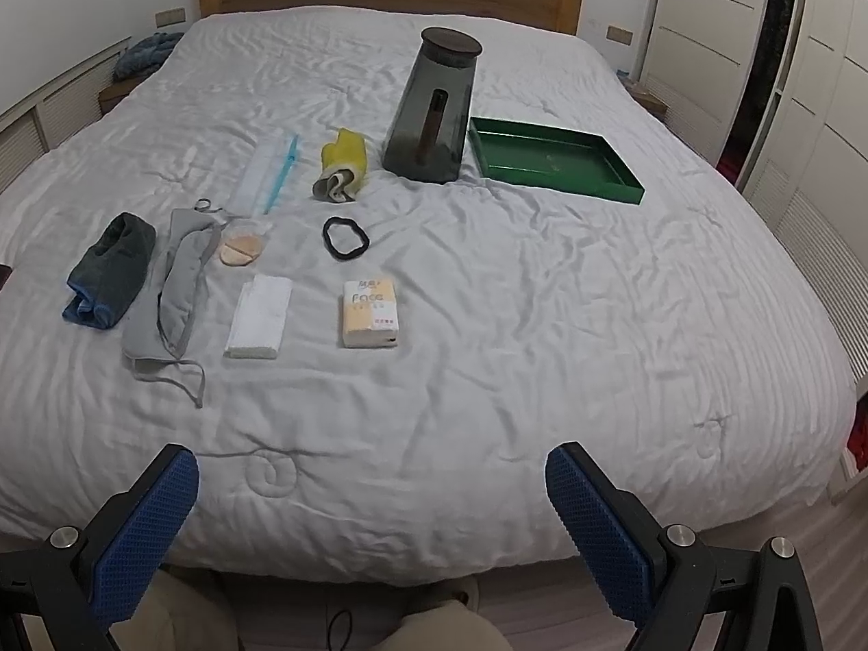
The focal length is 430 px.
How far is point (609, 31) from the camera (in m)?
1.640
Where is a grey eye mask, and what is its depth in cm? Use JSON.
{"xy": [174, 296], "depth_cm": 48.1}
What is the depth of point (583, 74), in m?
1.233
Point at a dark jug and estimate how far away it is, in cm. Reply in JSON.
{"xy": [436, 110], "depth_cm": 59.1}
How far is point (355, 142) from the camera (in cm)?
64.6
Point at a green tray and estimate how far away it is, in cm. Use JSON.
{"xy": [555, 159], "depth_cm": 76.1}
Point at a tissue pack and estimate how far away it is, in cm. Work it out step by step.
Location: (370, 313)
Edges: (341, 314), (397, 312)
Apparent span = √((397 - 341)² + (314 - 312)²) = 56 px
Actual span ≈ 6.1 cm
Distance from the camera = focal length · actual span / apparent span = 430 · 6.1 / 56 = 46.8 cm
